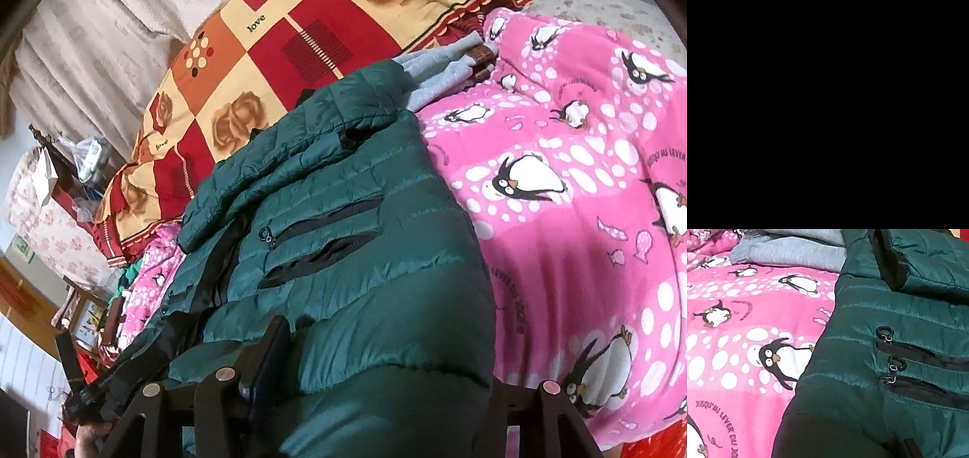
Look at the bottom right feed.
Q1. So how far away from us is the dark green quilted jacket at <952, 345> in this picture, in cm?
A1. 19.2 centimetres

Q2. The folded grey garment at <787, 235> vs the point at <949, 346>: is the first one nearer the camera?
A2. nope

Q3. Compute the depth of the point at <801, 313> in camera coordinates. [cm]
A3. 25.5 centimetres

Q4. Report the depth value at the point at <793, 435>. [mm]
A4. 100 millimetres

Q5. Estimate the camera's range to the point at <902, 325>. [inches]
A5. 8.0 inches

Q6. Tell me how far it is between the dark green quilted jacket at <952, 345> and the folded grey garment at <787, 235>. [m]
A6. 0.372 metres

